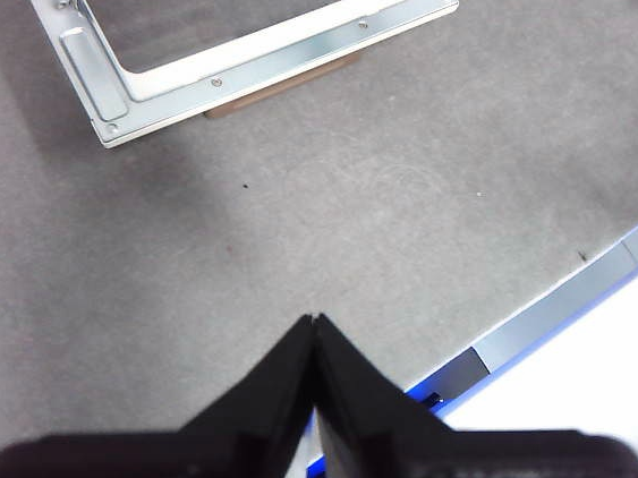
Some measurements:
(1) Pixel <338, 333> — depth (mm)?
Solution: 118 mm
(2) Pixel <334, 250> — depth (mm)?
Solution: 380 mm
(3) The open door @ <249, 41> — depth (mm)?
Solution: 376 mm
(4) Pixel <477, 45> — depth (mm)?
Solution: 454 mm
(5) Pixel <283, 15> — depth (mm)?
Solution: 426 mm
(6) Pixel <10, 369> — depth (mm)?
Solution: 320 mm
